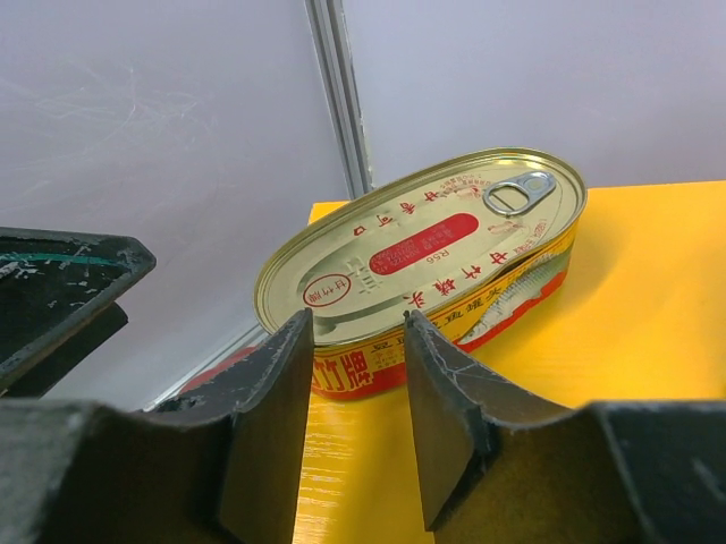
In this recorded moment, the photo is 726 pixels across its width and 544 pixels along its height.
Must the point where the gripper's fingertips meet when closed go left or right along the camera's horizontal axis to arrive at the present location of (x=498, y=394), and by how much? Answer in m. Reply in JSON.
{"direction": "right", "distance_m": 0.026}

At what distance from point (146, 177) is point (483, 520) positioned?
531mm

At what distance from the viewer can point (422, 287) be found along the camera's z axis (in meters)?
0.167

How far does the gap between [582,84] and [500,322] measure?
0.279 metres

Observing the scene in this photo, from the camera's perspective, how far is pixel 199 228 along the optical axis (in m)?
0.578

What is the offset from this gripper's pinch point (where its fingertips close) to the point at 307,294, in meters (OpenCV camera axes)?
(-0.020, -0.009, 0.025)

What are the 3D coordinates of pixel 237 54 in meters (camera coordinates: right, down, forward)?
(-0.144, -0.251, 0.505)

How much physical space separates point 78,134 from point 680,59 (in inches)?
20.36

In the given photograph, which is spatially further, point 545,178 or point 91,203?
point 91,203

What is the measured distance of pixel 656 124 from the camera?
33.3 cm

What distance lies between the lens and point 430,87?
0.503 m

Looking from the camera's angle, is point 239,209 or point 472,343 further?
point 239,209

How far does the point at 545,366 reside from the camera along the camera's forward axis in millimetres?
180

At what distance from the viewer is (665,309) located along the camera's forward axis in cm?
18.8

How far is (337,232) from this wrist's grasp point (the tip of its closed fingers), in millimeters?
58

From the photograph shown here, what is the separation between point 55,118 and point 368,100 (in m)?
0.368

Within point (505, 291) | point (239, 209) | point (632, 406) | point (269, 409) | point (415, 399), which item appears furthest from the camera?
point (239, 209)

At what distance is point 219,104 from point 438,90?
0.836 feet

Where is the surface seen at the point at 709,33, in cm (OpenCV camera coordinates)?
(22.1, -15.3, 28.0)

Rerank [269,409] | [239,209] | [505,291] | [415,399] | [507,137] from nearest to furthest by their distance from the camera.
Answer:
[269,409], [415,399], [505,291], [507,137], [239,209]

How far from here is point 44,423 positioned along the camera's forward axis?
3.3cm

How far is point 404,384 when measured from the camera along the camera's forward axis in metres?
0.184

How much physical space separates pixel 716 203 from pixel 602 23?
0.180 meters

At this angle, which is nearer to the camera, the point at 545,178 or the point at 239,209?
the point at 545,178

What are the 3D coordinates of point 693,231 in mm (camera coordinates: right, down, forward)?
(161, -20, 214)

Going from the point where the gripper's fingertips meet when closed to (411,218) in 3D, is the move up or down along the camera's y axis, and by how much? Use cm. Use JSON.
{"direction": "up", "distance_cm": 4.1}

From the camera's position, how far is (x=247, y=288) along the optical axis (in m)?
0.685
